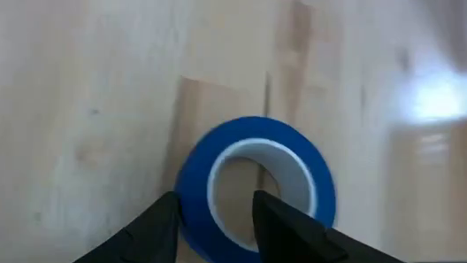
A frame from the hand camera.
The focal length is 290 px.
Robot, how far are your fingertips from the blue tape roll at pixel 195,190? 1.2 centimetres in a straight line.
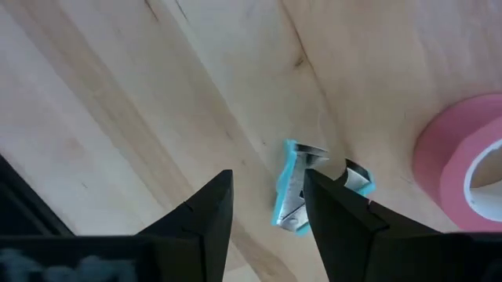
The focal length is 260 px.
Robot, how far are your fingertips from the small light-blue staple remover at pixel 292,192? 3.1 centimetres in a straight line.
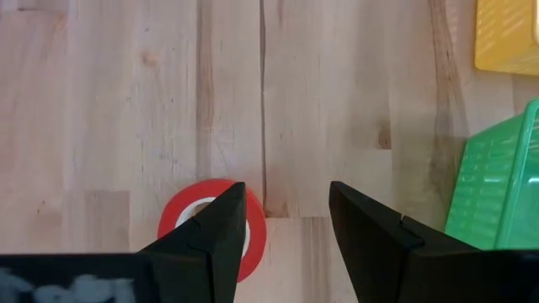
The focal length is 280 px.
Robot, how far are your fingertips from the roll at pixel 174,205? 8.0 centimetres in a straight line.
